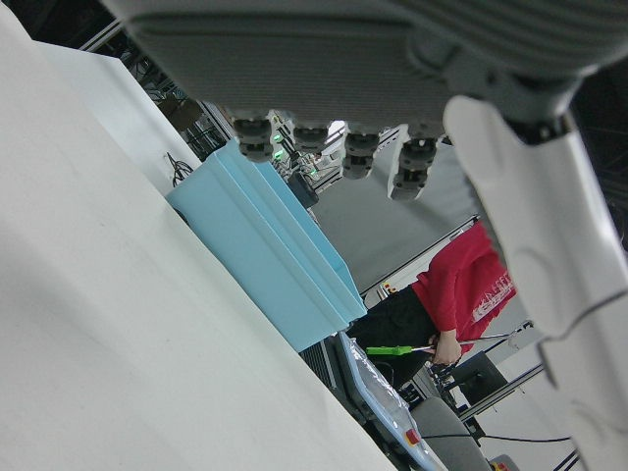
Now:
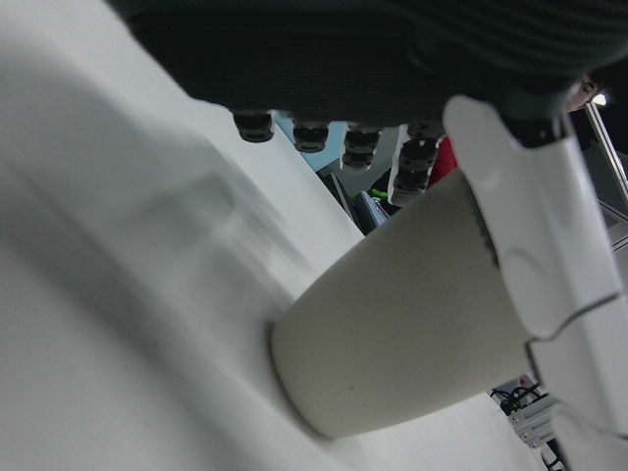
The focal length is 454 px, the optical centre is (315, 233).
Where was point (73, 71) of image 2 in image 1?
[156, 434]
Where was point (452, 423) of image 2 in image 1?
out of view
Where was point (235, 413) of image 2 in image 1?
out of view
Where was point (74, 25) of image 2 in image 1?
[150, 381]
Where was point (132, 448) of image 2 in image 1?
out of view
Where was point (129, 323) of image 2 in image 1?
out of view
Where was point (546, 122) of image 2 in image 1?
on the gripper
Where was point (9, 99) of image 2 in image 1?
out of view
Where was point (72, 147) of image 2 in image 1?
out of view
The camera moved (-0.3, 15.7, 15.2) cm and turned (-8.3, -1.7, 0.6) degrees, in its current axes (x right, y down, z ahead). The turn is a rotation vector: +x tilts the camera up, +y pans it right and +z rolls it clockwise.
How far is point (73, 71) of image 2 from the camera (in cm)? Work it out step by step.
In image 1: (156, 434)
Lens distortion: small
Corrected for the turn = (156, 434) rotated by (8.3, 1.7, -0.6) degrees = (180, 360)
Disparity in y = 360 - 71 = 289 px
Pixels from centre = 360 - 233 = 127 px
Depth = (focal length · move down - pixels from centre · move ahead) / disparity = (454 · 15.7 - 127 · 15.2) / 289 = (7127.8 - 1930.4) / 289 = 5197.4 / 289 = 18.0 cm
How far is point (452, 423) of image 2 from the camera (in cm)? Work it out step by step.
In image 1: out of view, so can't triangulate
Estimated depth ≈ 39.1 cm
